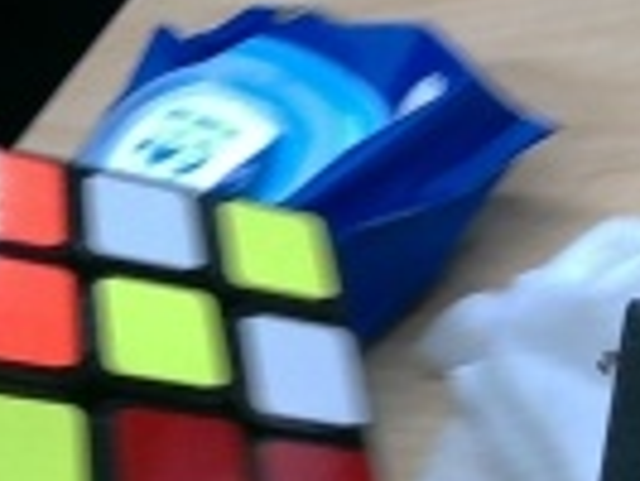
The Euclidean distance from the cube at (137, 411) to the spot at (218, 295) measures 22mm.
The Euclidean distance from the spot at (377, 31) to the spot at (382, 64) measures 13mm.
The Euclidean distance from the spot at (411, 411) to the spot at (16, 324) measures 175mm.
